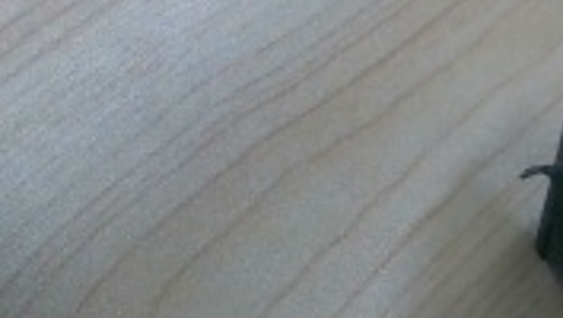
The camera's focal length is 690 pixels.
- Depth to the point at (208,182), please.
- approximately 10.3 centimeters
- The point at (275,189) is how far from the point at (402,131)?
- approximately 2.2 centimeters
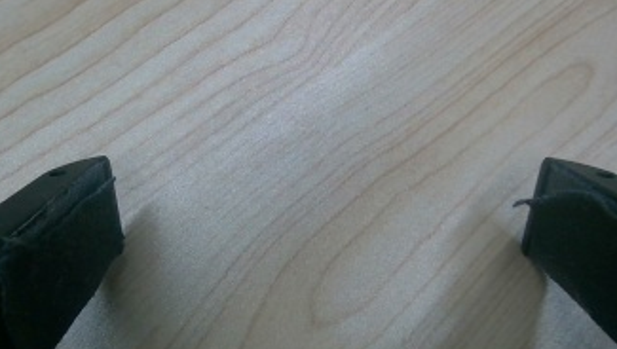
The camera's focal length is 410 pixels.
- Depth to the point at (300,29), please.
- approximately 12.4 centimeters
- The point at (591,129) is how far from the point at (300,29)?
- approximately 8.6 centimeters
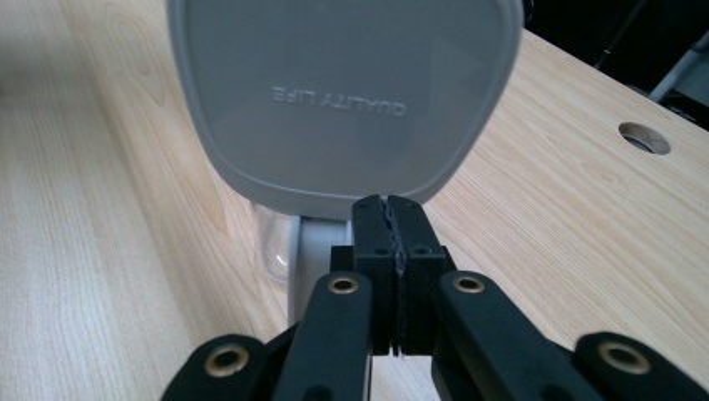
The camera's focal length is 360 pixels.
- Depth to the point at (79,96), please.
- approximately 29.0 centimeters
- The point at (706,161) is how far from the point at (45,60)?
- approximately 60.9 centimeters
